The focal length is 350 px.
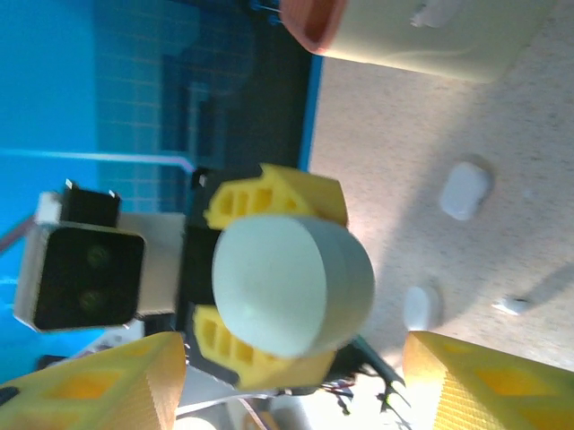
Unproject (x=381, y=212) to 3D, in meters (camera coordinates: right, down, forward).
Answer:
(0.139, -0.009, 0.523)

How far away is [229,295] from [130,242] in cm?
6.8

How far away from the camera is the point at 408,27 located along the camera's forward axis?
277 mm

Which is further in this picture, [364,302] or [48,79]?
[48,79]

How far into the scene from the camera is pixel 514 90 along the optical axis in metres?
0.337

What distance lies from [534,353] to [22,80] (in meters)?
0.795

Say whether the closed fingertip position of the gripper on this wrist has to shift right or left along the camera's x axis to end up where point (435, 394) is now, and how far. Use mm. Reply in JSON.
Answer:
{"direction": "right", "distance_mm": 30}

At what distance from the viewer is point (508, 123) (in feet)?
1.124

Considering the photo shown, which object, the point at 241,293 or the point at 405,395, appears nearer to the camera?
the point at 241,293

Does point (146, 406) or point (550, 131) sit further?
point (550, 131)

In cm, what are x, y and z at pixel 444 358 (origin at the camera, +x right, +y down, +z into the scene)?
(3.2, 2.9, 7.2)

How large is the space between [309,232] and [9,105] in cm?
69.9

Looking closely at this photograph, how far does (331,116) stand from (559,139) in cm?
40.8

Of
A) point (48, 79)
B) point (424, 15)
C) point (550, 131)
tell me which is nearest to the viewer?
point (424, 15)

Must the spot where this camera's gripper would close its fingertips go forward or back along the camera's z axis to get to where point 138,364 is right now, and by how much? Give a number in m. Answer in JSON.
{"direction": "back", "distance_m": 0.022}

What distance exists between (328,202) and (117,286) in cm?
9.7

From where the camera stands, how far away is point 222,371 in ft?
0.439

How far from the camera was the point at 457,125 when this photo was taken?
1.302ft

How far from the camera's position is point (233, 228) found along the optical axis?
0.114m

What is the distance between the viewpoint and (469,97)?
0.383 meters

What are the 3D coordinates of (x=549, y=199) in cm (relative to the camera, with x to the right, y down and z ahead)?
(23.2, -1.7, 30.8)

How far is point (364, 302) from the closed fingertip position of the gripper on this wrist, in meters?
0.024

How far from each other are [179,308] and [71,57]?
2.020 feet

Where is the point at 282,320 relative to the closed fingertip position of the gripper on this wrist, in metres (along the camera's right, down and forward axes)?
(-0.003, -0.007, 0.001)

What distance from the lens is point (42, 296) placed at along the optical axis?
128 mm

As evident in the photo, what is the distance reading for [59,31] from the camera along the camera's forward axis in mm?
574

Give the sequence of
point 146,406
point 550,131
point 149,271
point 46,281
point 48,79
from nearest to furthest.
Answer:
point 146,406 < point 46,281 < point 149,271 < point 550,131 < point 48,79
